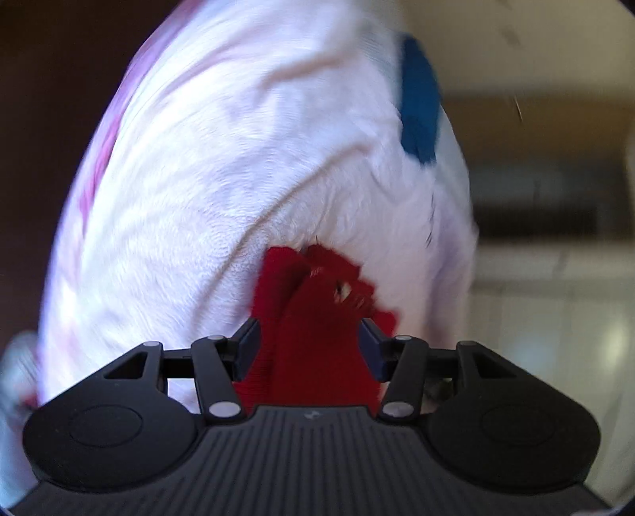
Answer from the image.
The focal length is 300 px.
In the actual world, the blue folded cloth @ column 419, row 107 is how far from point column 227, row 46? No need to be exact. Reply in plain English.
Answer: Going straight from the blue folded cloth @ column 419, row 107 to point column 227, row 46 covers 18 inches.
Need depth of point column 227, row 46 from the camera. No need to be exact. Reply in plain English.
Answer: The estimated depth of point column 227, row 46 from the camera is 8 inches.
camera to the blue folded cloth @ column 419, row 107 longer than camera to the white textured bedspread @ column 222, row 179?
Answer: yes
